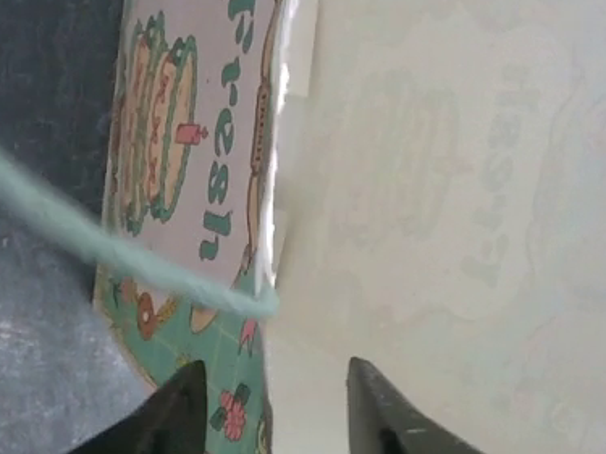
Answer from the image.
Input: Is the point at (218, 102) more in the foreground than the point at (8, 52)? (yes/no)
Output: Yes.
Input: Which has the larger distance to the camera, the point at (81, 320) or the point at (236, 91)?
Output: The point at (81, 320).
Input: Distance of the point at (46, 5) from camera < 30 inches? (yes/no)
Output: Yes.
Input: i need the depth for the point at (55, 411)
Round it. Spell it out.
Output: Fourteen inches.
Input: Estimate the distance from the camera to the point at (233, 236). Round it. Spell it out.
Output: Seven inches.
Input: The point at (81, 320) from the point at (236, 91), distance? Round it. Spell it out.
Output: Nine inches.
